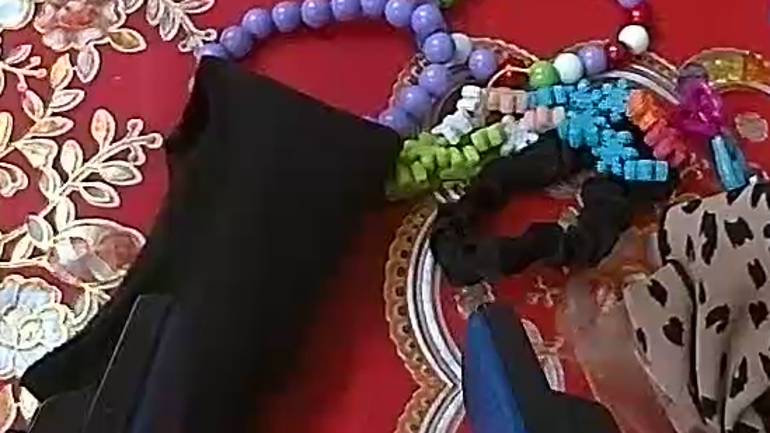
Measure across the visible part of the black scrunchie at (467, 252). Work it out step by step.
True span ≈ 4.0 cm
Edge pixels: (489, 162), (593, 264)
Span in pixels = √((593 − 489)² + (264 − 162)²) = 146 px
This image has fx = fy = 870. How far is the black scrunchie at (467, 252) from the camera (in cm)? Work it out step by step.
Depth = focal length × true span ÷ span in pixels = 870 × 4.0 ÷ 146 = 23.8 cm
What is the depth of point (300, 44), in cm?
26.3
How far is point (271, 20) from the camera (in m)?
0.259
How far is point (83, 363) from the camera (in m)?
0.194
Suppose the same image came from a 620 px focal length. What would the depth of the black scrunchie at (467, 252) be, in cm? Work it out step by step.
Depth = focal length × true span ÷ span in pixels = 620 × 4.0 ÷ 146 = 17.0 cm
